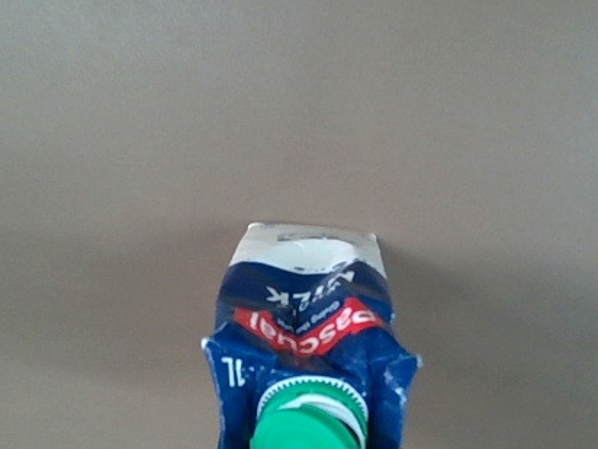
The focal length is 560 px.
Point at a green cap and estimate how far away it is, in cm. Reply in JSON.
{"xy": [311, 433], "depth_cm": 13.1}
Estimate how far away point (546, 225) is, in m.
0.313
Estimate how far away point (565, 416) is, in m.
0.344
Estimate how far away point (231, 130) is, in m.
0.309
